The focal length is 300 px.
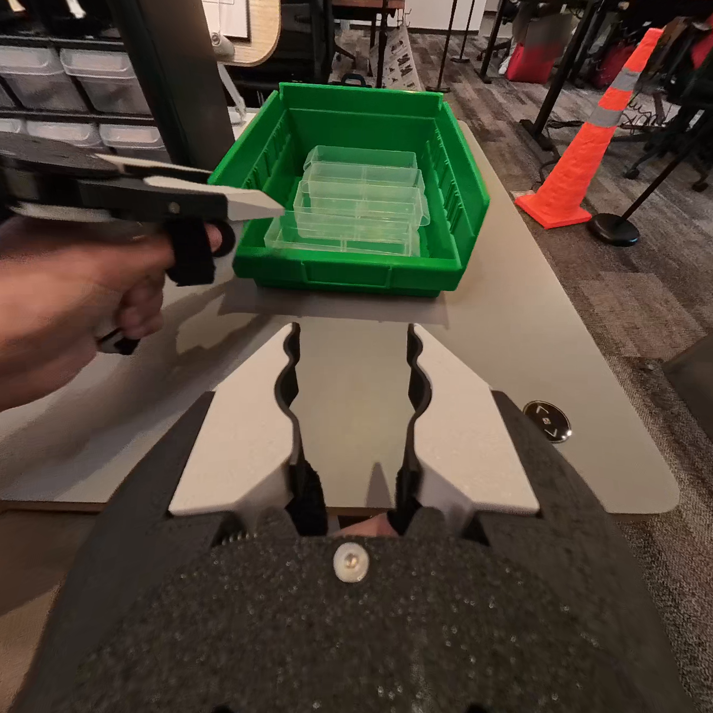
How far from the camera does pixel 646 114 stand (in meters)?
2.703

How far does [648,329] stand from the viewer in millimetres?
1174

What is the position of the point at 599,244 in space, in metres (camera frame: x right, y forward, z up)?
(1.224, 1.509, 0.565)

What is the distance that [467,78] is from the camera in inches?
131.81

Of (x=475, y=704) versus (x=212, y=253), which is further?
(x=212, y=253)

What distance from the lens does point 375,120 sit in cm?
40.6

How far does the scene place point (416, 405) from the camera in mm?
109

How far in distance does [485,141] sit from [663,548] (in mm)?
2591

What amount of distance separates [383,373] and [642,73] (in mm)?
6051

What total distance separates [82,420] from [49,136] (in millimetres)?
257

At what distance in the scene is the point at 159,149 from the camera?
275 mm

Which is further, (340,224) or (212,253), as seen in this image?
(340,224)

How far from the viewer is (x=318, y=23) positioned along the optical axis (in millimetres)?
1348

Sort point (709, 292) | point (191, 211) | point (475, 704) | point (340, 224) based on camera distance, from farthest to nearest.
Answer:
point (709, 292), point (340, 224), point (191, 211), point (475, 704)

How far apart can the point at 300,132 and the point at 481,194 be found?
1.045 feet

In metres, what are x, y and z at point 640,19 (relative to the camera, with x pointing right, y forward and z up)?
(1.647, 1.735, 1.953)

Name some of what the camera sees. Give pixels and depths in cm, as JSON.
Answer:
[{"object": "round desk control button", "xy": [547, 420], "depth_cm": 23.0}, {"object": "orange traffic cone", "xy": [578, 154], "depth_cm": 140.4}, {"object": "bin", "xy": [347, 270], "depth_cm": 26.4}, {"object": "cabinet", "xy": [77, 85], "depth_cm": 24.4}]

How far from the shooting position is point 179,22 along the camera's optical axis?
264 millimetres
